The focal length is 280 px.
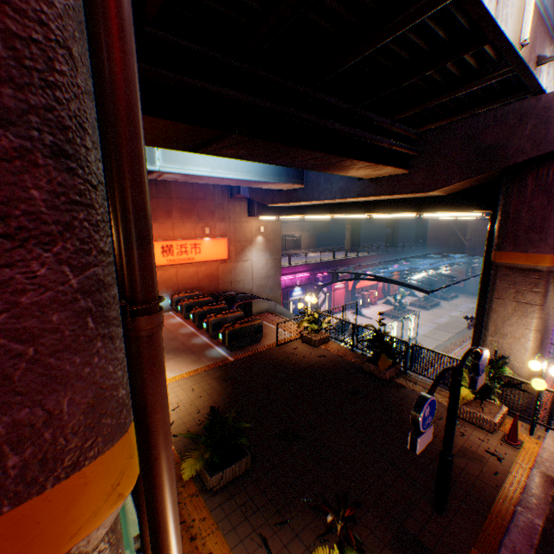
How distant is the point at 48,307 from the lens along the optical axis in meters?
0.98

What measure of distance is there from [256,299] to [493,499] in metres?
13.8

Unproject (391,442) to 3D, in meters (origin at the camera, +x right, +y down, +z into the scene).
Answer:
(3.11, 4.49, 7.50)

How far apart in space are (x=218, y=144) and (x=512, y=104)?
8121 millimetres

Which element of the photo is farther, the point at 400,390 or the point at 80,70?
the point at 400,390

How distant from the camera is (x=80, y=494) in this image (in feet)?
3.74

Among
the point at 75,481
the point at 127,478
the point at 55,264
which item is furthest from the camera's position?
the point at 127,478

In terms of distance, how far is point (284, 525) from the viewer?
547 cm

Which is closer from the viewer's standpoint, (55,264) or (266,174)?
(55,264)

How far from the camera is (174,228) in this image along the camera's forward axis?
18.0 meters

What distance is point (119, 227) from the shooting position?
1502 millimetres

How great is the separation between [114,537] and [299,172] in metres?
14.3

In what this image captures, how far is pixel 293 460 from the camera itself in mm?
6977

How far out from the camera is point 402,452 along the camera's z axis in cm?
719

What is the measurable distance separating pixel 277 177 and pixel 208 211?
7.78 m

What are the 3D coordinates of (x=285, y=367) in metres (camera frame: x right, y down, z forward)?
(0.34, 3.72, 11.38)

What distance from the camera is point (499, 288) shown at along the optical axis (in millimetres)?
8945

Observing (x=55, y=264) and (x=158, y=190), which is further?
(x=158, y=190)

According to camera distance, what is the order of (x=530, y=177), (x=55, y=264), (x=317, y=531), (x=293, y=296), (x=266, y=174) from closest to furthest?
(x=55, y=264), (x=317, y=531), (x=530, y=177), (x=266, y=174), (x=293, y=296)

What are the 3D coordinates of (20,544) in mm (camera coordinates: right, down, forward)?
(-931, 969, 1005)

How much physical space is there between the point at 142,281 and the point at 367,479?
289 inches

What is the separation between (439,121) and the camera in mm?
8859

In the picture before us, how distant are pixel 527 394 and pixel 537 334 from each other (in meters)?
1.81
